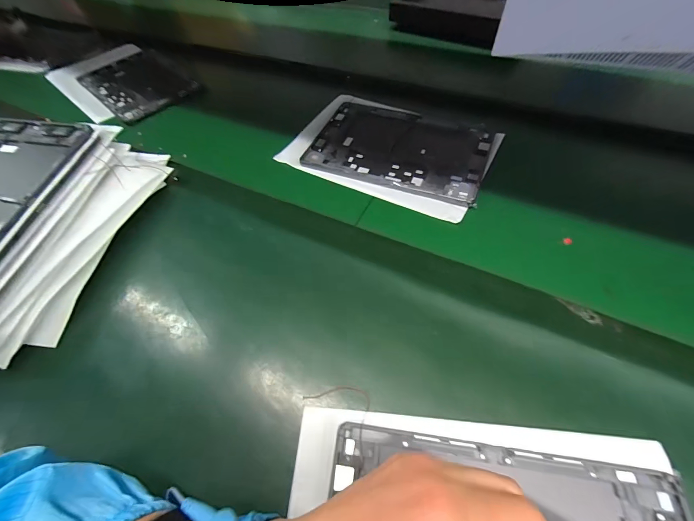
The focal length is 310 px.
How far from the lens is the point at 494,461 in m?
0.252

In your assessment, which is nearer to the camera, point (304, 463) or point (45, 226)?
point (304, 463)

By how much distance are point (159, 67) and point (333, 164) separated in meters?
0.513

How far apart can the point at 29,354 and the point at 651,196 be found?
0.790m

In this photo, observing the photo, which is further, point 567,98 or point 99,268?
point 567,98

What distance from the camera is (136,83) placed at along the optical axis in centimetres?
64.9

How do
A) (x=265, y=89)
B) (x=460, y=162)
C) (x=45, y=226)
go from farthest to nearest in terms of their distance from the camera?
1. (x=265, y=89)
2. (x=460, y=162)
3. (x=45, y=226)

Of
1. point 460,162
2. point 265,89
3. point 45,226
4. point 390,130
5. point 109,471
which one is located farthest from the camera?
point 265,89

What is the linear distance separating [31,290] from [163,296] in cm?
12.0

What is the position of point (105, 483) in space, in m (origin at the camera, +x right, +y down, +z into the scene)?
(-0.149, 0.137, 0.193)

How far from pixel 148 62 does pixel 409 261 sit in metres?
0.742

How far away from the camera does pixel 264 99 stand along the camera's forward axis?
623 millimetres

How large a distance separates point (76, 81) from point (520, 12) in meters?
0.833

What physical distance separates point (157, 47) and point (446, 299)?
85.6 centimetres

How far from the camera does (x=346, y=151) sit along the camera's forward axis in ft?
1.568

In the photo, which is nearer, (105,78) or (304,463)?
(304,463)

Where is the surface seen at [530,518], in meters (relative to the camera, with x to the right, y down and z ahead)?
(0.078, 0.110, 0.134)

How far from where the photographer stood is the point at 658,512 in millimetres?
225

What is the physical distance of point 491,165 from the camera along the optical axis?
439 mm

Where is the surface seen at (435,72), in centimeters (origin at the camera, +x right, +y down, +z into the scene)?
(21.3, -45.3, 75.6)

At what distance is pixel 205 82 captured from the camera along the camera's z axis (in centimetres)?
63.5

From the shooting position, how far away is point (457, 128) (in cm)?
48.1

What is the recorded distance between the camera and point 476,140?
46.4 centimetres
